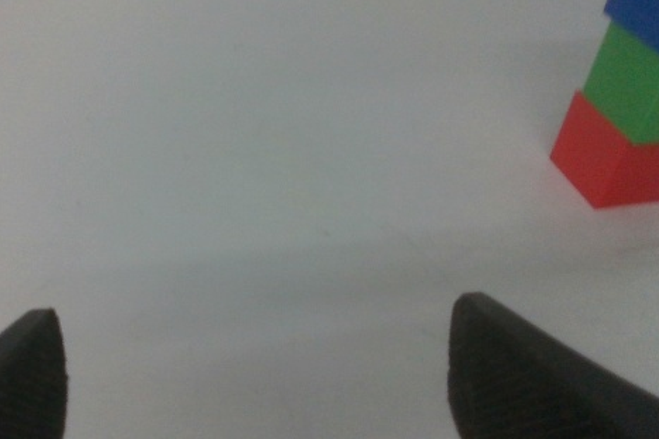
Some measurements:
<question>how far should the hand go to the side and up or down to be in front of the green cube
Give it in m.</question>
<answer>Move the gripper 0.195 metres to the right and 0.003 metres up.</answer>
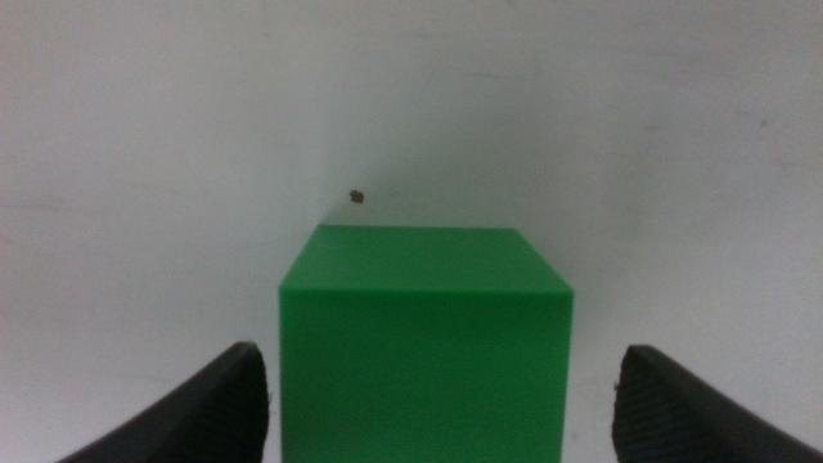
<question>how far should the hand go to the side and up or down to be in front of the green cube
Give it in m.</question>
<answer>Move the gripper 0.004 metres to the left and 0.022 metres up.</answer>
